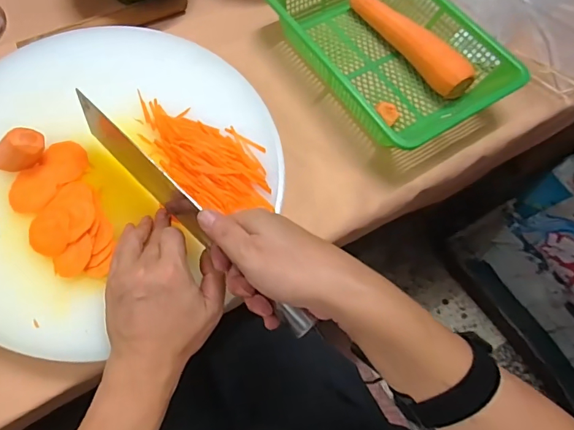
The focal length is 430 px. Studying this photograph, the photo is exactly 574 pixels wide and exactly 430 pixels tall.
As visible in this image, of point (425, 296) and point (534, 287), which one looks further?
point (425, 296)

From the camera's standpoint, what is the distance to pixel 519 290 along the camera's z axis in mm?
1163

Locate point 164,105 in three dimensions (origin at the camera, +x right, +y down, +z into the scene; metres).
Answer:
(-0.153, -0.137, 0.509)

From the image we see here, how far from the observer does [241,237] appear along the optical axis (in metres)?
0.339

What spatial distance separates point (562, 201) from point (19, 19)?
40.16 inches

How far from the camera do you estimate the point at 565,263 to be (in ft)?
3.275

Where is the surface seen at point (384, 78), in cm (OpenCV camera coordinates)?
(13.6, -20.1, 64.5)

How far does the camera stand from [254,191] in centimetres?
48.3

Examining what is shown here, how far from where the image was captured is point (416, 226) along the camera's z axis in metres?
1.349

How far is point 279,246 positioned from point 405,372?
123mm

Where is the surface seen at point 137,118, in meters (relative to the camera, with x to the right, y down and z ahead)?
(-0.181, -0.117, 0.490)

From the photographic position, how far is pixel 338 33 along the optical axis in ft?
2.182

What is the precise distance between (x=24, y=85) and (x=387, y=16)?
0.519 m

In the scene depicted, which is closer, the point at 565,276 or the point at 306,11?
the point at 306,11

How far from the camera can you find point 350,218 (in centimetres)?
56.3

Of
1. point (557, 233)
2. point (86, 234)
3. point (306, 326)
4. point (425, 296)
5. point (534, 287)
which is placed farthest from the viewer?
point (425, 296)

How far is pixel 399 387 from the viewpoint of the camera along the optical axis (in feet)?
1.166

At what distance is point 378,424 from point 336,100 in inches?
15.62

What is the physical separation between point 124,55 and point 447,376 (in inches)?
18.82

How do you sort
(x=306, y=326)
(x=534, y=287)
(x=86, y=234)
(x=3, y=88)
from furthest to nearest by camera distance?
(x=534, y=287), (x=3, y=88), (x=86, y=234), (x=306, y=326)

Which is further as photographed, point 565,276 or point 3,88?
point 565,276

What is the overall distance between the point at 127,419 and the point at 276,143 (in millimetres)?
320

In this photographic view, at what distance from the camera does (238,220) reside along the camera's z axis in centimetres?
35.5
